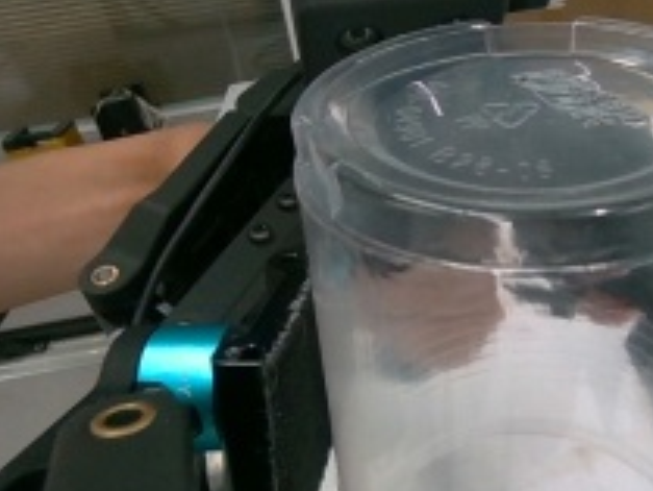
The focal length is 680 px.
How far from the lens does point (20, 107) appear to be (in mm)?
2152

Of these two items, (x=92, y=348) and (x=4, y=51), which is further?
(x=4, y=51)

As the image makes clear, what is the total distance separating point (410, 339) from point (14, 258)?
29.4 cm

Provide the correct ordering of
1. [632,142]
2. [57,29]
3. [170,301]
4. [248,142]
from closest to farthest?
[632,142]
[170,301]
[248,142]
[57,29]

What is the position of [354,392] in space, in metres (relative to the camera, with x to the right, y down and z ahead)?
(0.003, 0.016, 0.076)

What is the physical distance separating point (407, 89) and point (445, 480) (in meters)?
0.045

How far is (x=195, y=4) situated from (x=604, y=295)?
2169mm

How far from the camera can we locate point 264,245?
15.3 cm

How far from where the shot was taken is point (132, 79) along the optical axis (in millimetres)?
2165

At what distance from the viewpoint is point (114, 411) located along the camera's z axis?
68 mm

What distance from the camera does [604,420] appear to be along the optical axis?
65 mm

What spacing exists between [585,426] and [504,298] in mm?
18

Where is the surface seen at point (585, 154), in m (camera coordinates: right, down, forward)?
(0.025, -0.009, 0.062)

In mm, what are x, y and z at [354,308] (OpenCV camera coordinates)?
(3, 6, 70)

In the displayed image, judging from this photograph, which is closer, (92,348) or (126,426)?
(126,426)

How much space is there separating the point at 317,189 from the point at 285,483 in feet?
0.113

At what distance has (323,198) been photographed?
0.068m

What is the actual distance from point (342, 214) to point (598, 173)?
0.080 ft

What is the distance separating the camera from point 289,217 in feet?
0.527

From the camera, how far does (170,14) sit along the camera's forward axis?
2.077 m

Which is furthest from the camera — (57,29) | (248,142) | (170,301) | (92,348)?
(57,29)

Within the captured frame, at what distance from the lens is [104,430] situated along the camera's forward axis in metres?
0.066

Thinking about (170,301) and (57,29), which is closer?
(170,301)
